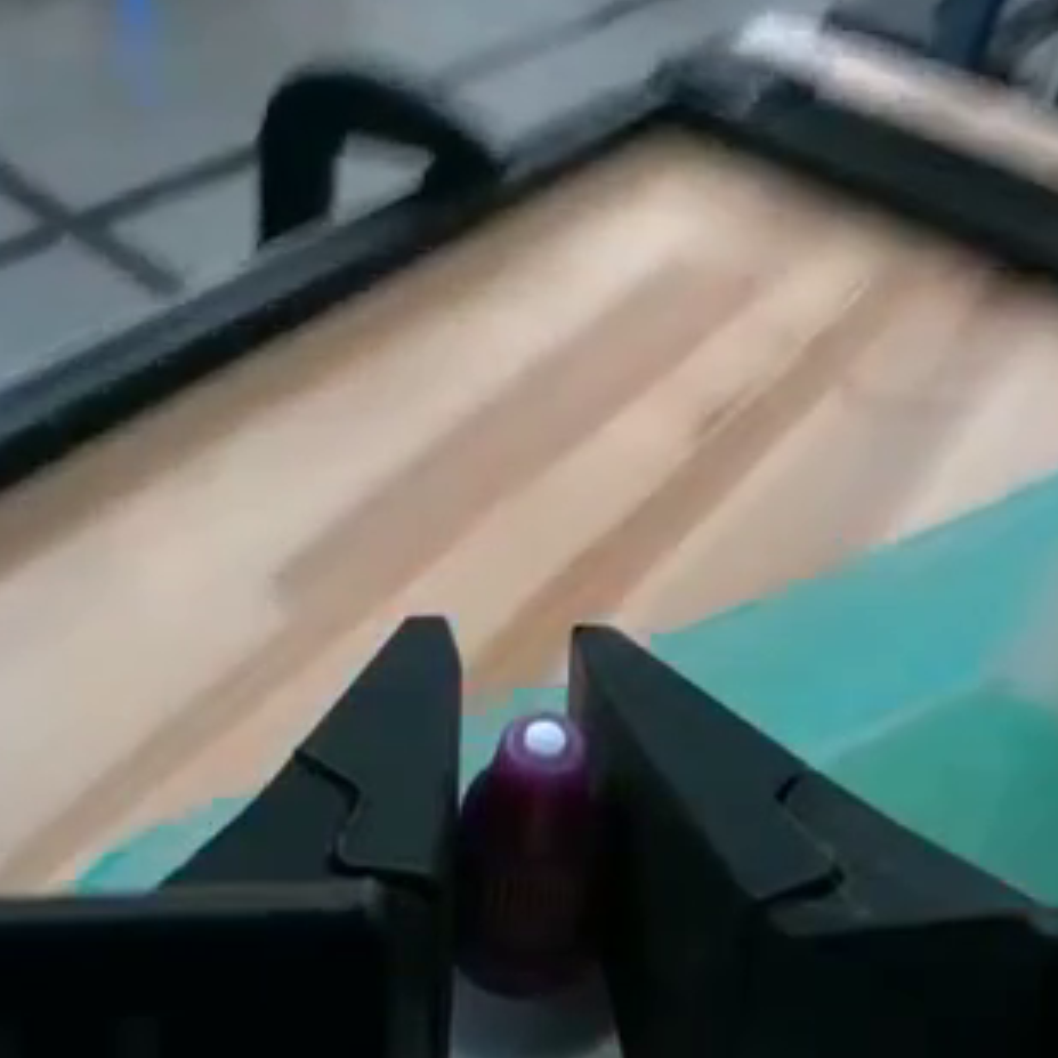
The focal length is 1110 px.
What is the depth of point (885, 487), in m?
0.345
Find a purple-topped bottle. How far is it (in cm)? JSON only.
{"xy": [525, 806], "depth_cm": 8.6}
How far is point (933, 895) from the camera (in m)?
0.060
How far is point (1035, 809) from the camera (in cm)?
26.1
